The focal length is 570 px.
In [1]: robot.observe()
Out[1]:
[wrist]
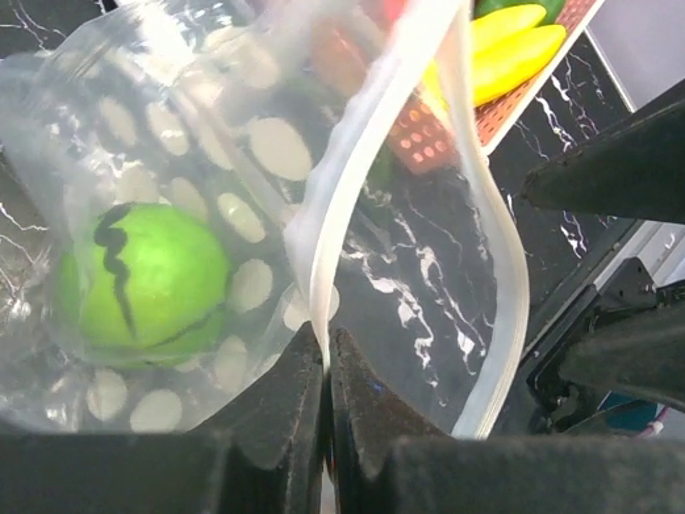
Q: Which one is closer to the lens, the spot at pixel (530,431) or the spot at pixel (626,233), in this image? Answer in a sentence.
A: In the depth comparison of the spot at pixel (530,431) and the spot at pixel (626,233), the closer one is the spot at pixel (530,431).
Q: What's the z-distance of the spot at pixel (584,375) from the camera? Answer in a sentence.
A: From the lens, the spot at pixel (584,375) is about 15.0 cm away.
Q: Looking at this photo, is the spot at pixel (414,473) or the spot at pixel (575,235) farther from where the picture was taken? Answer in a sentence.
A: Between the spot at pixel (414,473) and the spot at pixel (575,235), the more distant from the lens is the spot at pixel (575,235).
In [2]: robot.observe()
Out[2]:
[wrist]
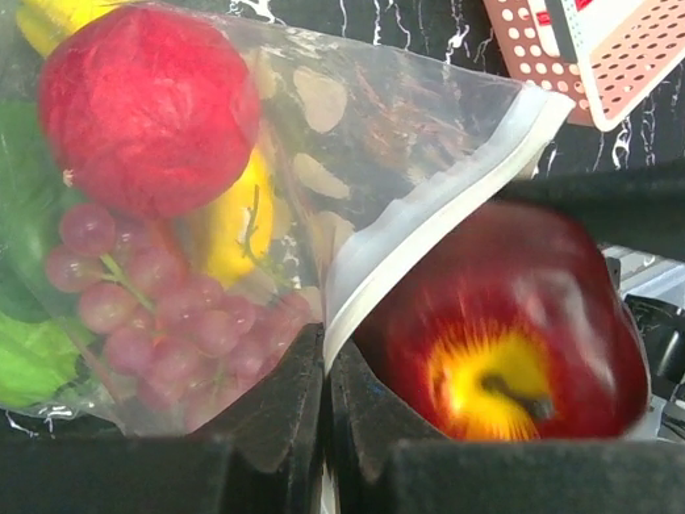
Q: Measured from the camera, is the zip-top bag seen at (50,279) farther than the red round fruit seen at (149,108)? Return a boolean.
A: True
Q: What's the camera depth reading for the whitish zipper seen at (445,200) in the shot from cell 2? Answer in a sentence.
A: The range from the camera to the whitish zipper seen at (445,200) in the shot from cell 2 is 12.7 cm.
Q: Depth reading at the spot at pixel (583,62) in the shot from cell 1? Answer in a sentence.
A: The spot at pixel (583,62) in the shot from cell 1 sits 60.7 cm from the camera.
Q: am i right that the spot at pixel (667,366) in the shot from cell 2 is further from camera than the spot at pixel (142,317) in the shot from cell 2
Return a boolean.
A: True
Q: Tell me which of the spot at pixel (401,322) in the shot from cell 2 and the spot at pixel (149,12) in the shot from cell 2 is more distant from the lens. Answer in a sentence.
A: Of the pair the spot at pixel (401,322) in the shot from cell 2 and the spot at pixel (149,12) in the shot from cell 2, the one farther out is the spot at pixel (149,12) in the shot from cell 2.
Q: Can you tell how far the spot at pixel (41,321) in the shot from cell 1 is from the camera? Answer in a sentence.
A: Measured from the camera, the spot at pixel (41,321) in the shot from cell 1 is 32.1 cm away.
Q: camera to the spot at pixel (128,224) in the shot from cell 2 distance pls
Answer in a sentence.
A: The range from the camera to the spot at pixel (128,224) in the shot from cell 2 is 20.5 cm.
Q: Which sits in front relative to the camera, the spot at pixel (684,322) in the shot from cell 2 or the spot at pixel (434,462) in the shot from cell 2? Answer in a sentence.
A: Looking at the spot at pixel (684,322) in the shot from cell 2 and the spot at pixel (434,462) in the shot from cell 2, what sits nearer the lens is the spot at pixel (434,462) in the shot from cell 2.
